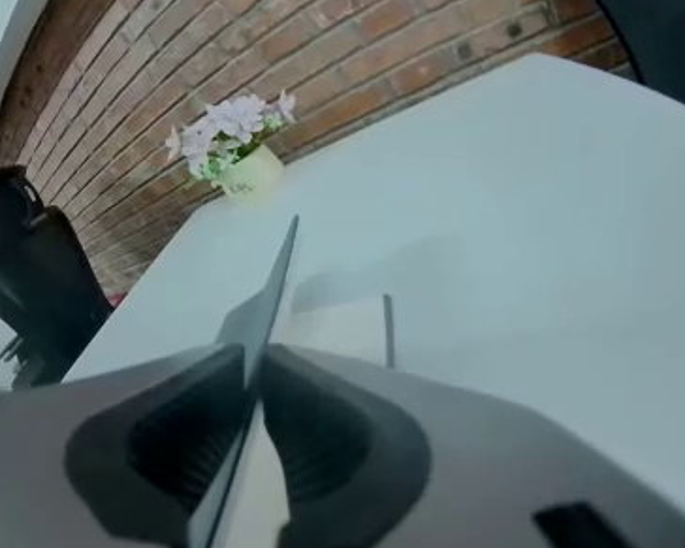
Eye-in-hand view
Query: 300 mm: is pixel (441, 322) farther than that from the camera?
[A] Yes
[B] No
Result: B
Query: Would you say pixel (46, 255) or pixel (243, 245) is farther from the camera?
[A] pixel (46, 255)
[B] pixel (243, 245)
Result: A
Query: Can you tell if pixel (424, 319) is closer to the camera than pixel (360, 290)?
[A] No
[B] Yes
Result: B
